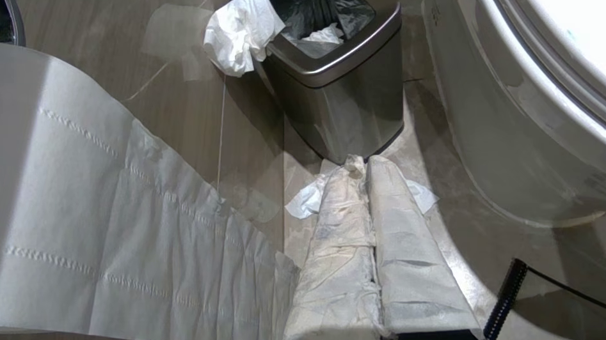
* **camera-to-spot at (274, 323) distance (inches):** 14.6
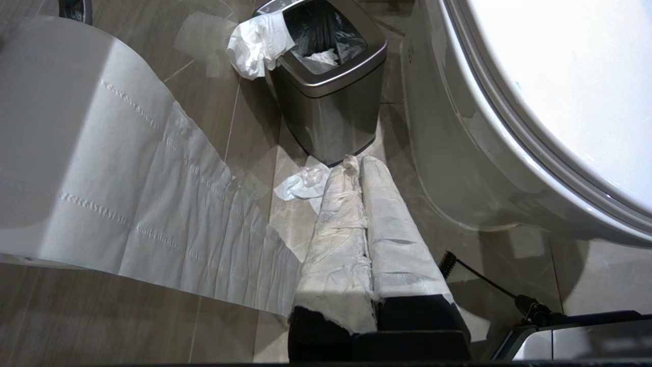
* **camera-to-spot at (281, 184) distance (inches):** 31.7
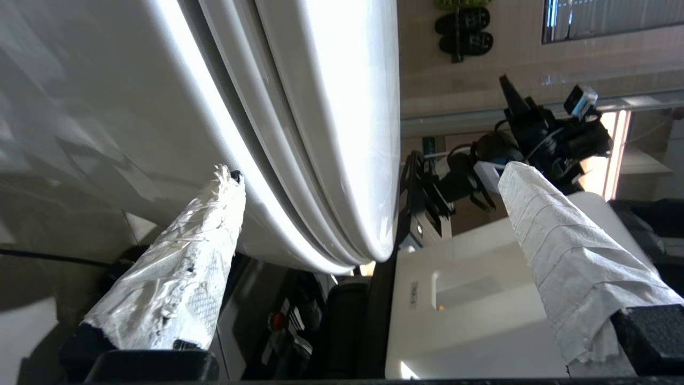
* **camera-to-spot at (248, 267) distance (inches):** 17.8
